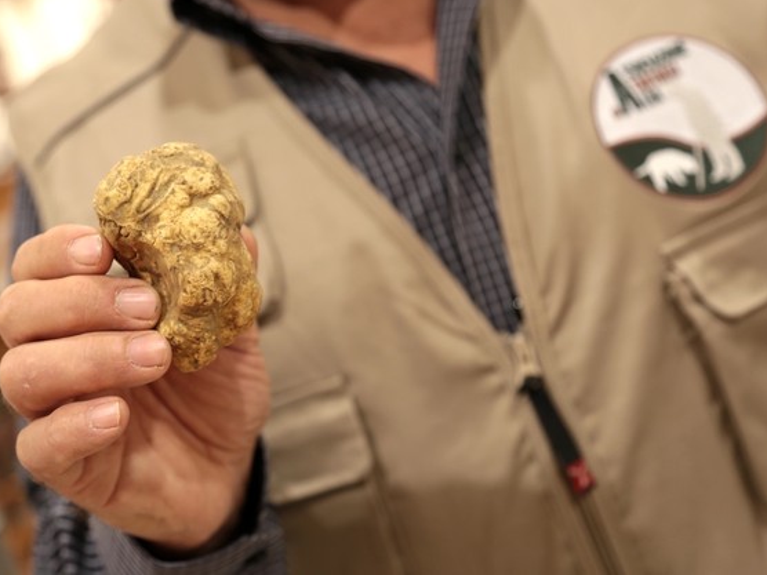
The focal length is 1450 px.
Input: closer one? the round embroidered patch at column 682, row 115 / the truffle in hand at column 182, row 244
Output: The truffle in hand is nearer.
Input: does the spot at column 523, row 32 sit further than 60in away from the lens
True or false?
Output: false
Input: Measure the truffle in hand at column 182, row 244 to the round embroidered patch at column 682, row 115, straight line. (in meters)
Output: Around 0.294m, point to point.
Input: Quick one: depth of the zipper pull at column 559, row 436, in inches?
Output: The zipper pull at column 559, row 436 sits about 26.5in away.
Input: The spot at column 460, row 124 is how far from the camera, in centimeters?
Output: I'd say 71.7cm.
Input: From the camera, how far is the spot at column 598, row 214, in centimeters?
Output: Estimated at 68.9cm.
